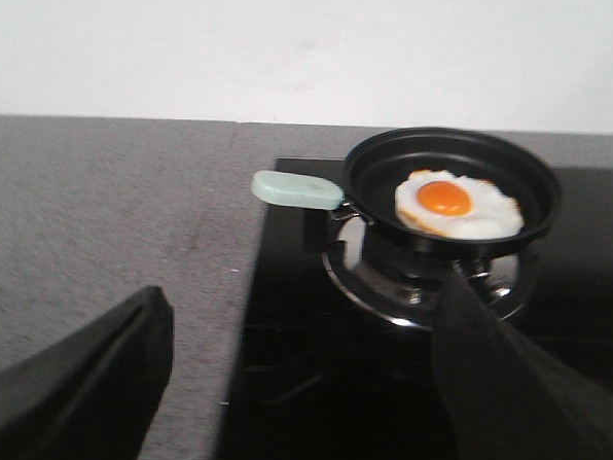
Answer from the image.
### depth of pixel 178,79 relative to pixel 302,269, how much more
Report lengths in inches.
Approximately 8.1 inches.

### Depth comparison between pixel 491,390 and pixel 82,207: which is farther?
It would be pixel 82,207.

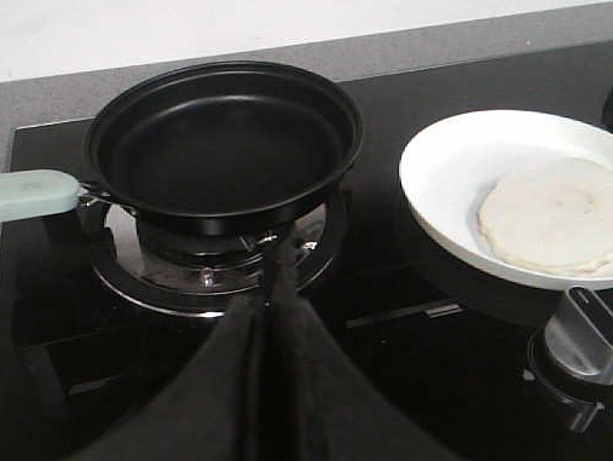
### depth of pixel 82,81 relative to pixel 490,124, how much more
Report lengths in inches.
Approximately 3.7 inches.

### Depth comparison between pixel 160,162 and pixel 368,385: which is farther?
It would be pixel 160,162.

